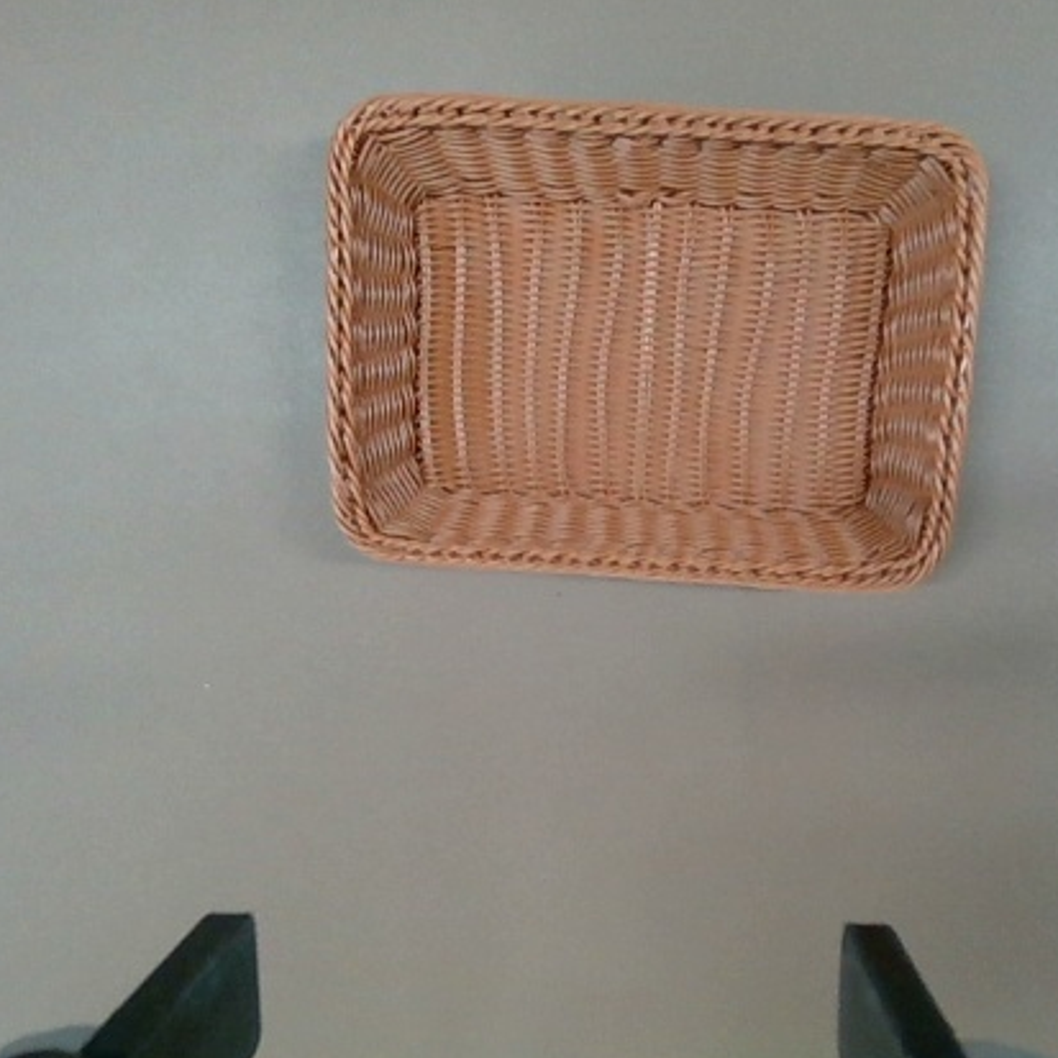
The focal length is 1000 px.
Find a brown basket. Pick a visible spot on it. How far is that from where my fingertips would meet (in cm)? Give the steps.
Where the fingertips would meet: at (550, 978), depth ≈ 16.4 cm
Brown basket: at (646, 341), depth ≈ 58.7 cm
Ahead = object depth − fingertip depth = 58.7 − 16.4 = 42.3 cm
Right of the fingertips ≈ 3.1 cm
Down from the fingertips ≈ -21.6 cm
Distance = √(ahead² + right² + down²) = √(42.3² + 3.1² + (-21.6)²) = 47.6 cm
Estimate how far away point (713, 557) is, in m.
0.571
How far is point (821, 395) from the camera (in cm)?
59.0
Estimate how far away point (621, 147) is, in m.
0.529
